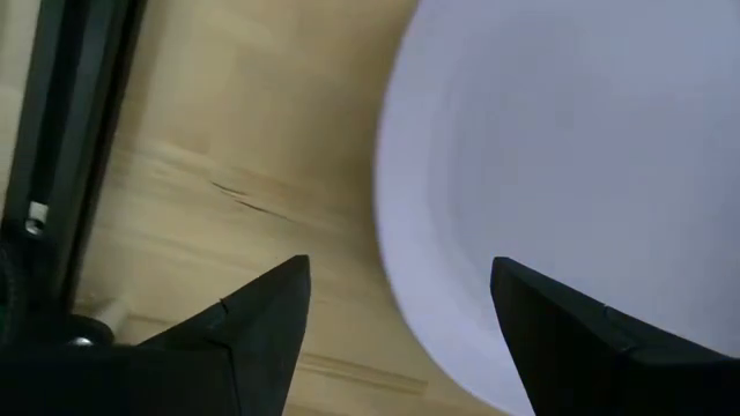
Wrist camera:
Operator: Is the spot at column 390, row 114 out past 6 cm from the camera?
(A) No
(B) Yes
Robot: B
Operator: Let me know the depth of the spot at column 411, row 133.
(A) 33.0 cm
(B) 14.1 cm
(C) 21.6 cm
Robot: B
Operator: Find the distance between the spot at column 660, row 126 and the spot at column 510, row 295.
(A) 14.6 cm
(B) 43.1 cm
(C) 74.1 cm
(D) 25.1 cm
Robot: A
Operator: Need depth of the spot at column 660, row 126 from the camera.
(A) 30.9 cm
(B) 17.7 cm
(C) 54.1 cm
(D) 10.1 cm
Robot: B
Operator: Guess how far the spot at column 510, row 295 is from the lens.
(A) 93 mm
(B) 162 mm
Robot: A
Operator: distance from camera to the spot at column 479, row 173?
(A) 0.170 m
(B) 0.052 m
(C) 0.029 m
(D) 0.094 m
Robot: A
